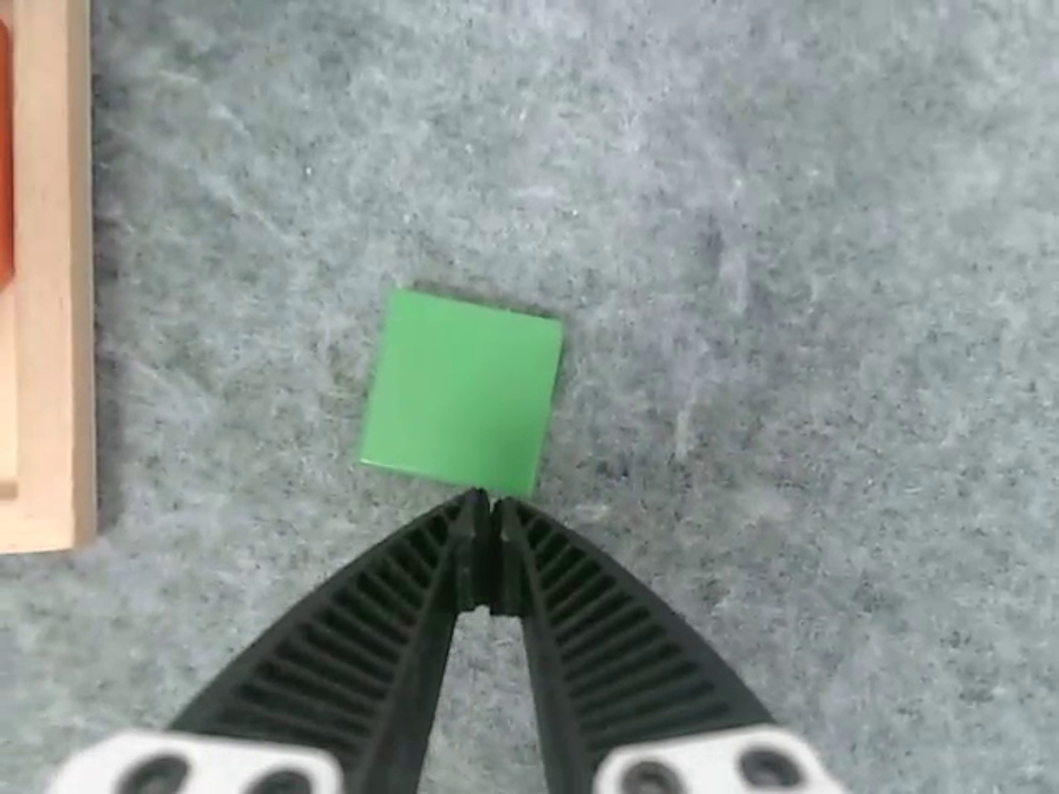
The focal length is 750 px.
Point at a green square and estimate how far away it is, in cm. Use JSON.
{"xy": [464, 394], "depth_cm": 15.0}
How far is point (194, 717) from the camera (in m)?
0.078
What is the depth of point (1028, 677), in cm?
16.8
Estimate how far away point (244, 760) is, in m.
0.073
